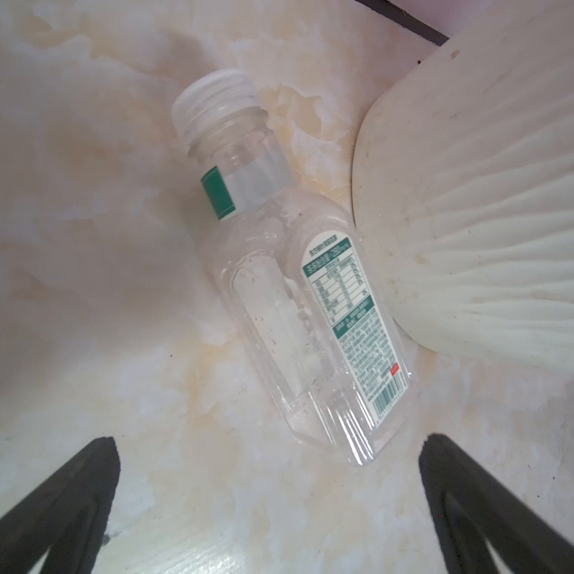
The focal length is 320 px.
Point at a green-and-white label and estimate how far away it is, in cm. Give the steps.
Pixel: (330, 264)
Edge pixels: (318, 234), (390, 409)
Size in the image = √((390 - 318)² + (409 - 234)²) = 189 px
True size ≈ 8.1 cm
Depth = focal length · true size / size in the image = 320 · 8.1 / 189 = 13.7 cm
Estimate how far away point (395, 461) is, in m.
0.224
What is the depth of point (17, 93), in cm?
13.0
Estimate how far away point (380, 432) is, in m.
0.141
